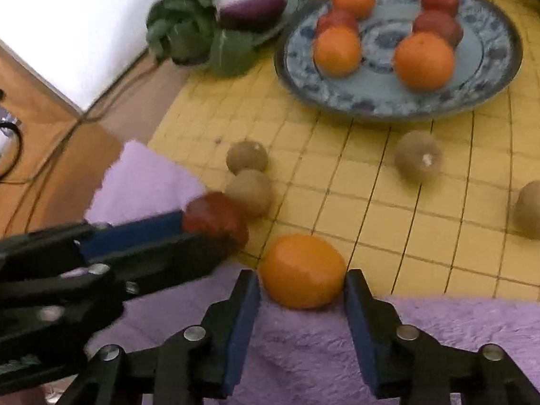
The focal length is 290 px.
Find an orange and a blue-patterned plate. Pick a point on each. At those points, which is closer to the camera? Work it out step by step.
Orange: pixel (302, 273), depth: about 10.9 cm
Blue-patterned plate: pixel (489, 52), depth: about 14.5 cm
Compare the depths: 10.9 < 14.5
Closer: orange
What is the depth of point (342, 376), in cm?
10.5
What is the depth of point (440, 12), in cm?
14.0
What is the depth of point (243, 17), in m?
0.207
